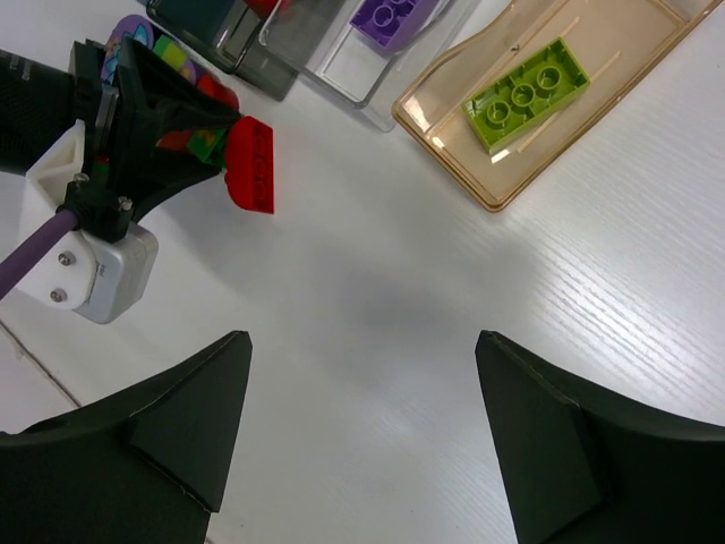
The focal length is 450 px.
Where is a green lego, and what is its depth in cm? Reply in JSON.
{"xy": [549, 79], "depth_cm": 25.5}
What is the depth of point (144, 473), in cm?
7.9
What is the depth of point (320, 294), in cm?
31.9
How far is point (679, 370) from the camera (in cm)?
25.7
